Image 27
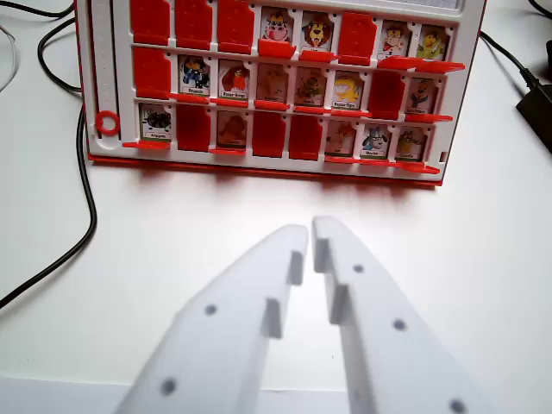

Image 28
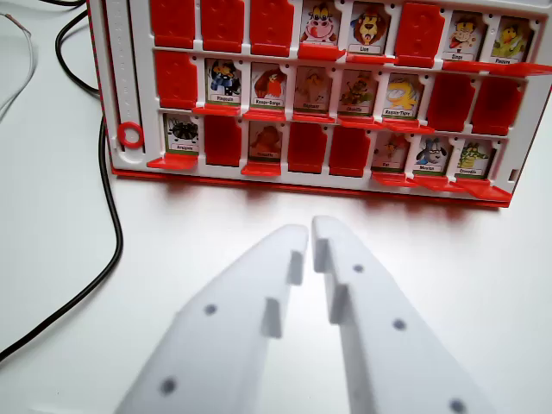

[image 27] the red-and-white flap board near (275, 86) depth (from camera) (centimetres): 24.7
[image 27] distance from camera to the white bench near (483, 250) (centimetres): 25.0
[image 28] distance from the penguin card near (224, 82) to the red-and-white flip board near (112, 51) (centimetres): 7.5
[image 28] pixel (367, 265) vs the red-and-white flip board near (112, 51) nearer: pixel (367, 265)
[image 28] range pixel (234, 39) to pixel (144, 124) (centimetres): 8.9
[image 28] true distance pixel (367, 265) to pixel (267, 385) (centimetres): 14.9
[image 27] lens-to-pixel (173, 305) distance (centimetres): 20.8
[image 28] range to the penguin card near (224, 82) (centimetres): 20.9
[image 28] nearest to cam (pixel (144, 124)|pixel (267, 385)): pixel (267, 385)
